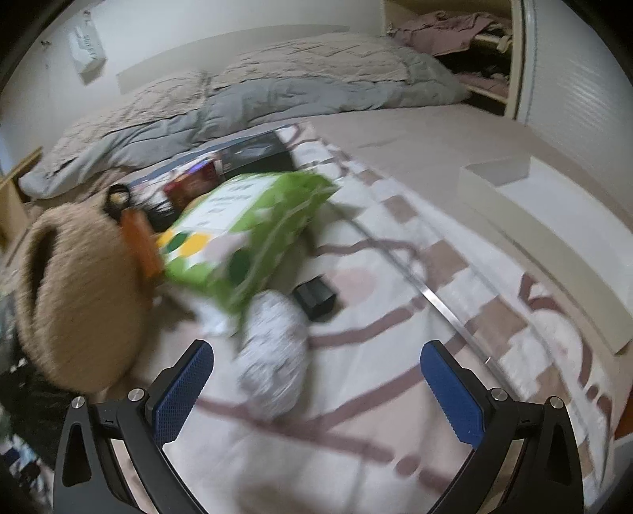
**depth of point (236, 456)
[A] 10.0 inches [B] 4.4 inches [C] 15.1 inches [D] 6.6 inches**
[B] 4.4 inches

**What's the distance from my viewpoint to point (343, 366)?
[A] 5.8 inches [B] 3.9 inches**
[A] 5.8 inches

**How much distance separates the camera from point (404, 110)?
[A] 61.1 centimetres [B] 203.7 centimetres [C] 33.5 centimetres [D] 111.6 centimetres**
[A] 61.1 centimetres

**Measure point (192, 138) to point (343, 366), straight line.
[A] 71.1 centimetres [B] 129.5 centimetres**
[A] 71.1 centimetres

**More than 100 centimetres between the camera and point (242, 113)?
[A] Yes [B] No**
[B] No

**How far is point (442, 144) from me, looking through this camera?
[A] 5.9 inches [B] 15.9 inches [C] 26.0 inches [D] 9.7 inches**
[B] 15.9 inches

